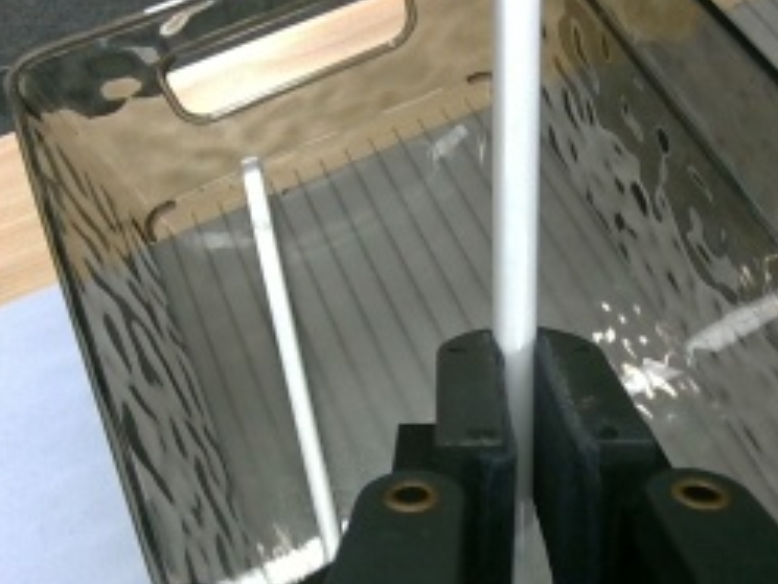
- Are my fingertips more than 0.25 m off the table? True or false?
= false
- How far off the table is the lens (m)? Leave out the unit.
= 0.222
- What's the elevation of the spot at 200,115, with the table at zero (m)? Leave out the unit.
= 0.045
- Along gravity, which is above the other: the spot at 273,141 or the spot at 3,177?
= spot at 273,141
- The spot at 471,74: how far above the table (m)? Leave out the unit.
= 0.015
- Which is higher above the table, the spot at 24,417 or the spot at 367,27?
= spot at 367,27
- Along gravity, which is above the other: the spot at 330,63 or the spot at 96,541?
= spot at 330,63
